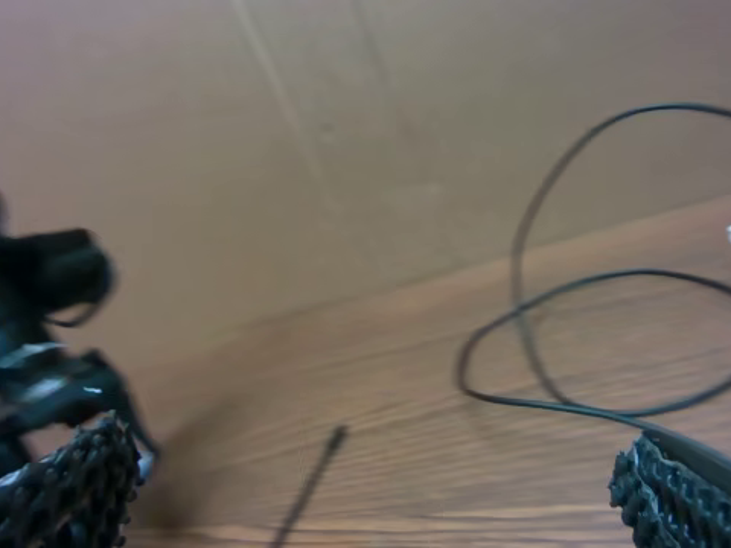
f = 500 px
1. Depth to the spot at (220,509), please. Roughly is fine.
433 millimeters
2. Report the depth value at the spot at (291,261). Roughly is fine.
739 millimeters
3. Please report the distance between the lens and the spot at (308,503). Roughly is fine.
390 millimeters
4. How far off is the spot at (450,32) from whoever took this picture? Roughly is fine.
536 millimeters
